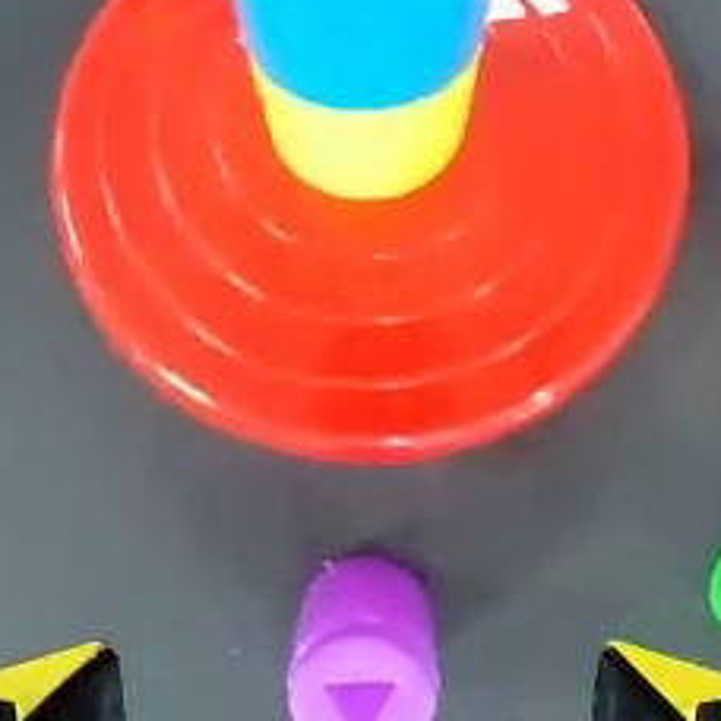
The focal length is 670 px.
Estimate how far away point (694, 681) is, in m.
0.09
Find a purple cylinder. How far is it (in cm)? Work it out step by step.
Location: (365, 649)
Endpoints: (292, 660), (434, 660)
Size in the image = 434 − 292 = 142 px
Actual size ≈ 2.8 cm
Depth = focal length × actual size ÷ size in the image = 670 × 2.8 ÷ 142 = 13.2 cm
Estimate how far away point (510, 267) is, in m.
0.15
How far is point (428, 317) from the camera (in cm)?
15.0
